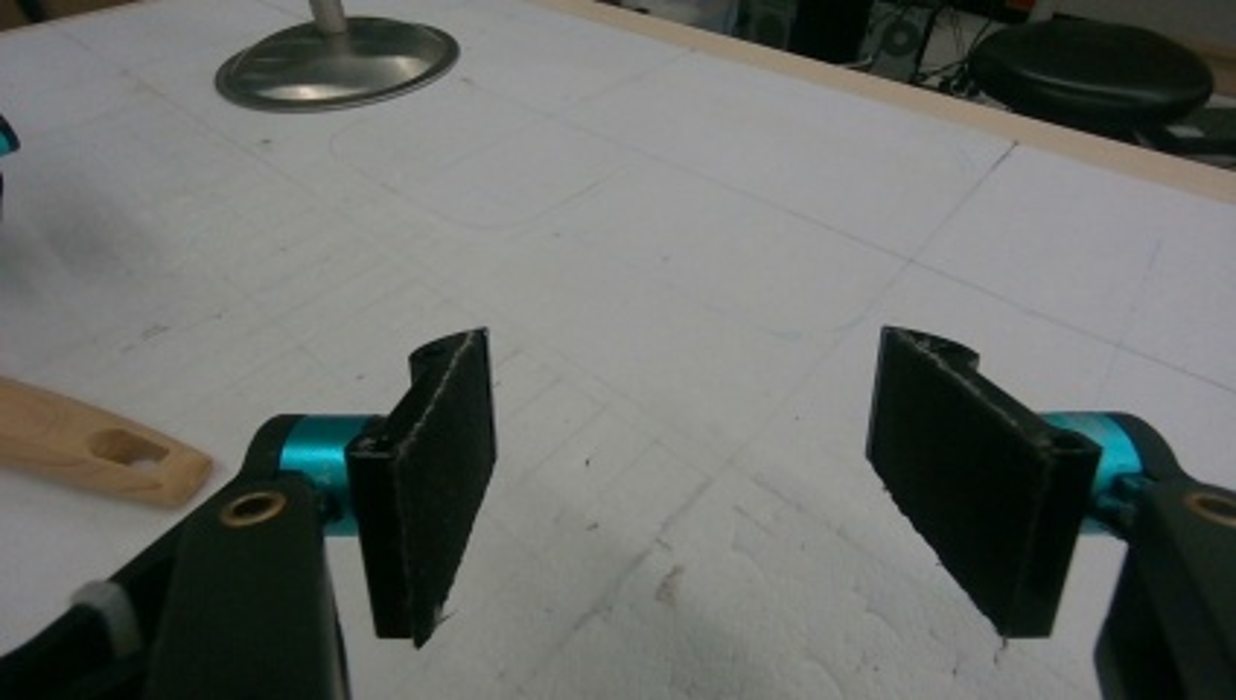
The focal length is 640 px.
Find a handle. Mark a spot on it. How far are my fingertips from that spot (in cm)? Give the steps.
Where the fingertips would meet: pixel (667, 386), depth ≈ 11.2 cm
Handle: pixel (65, 441), depth ≈ 16.5 cm
Ahead = object depth − fingertip depth = 16.5 − 11.2 = 5.3 cm
Right of the fingertips ≈ -15.4 cm
Down from the fingertips ≈ 1.8 cm
Total distance = √(ahead² + right² + down²) = √(5.3² + (-15.4)² + 1.8²) = 16.4 cm
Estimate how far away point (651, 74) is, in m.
0.380
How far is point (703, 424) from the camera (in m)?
0.187
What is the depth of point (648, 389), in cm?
19.7
